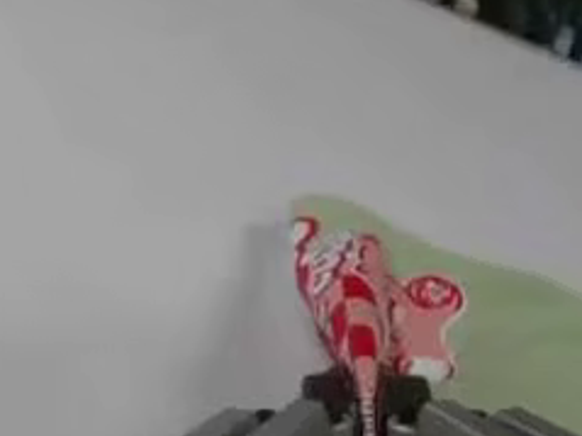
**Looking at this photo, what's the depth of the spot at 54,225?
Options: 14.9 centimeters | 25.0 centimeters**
25.0 centimeters

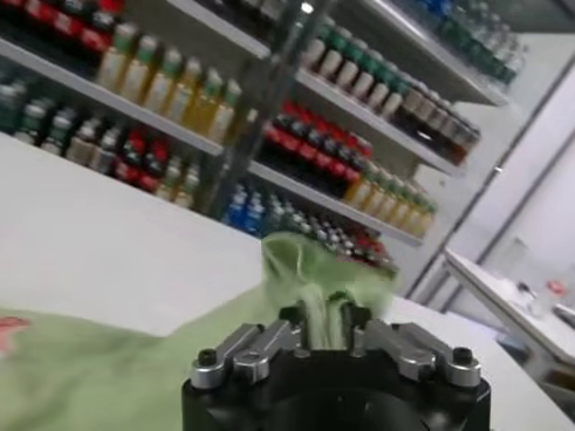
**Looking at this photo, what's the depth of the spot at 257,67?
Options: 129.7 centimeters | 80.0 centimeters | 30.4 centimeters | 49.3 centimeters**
129.7 centimeters

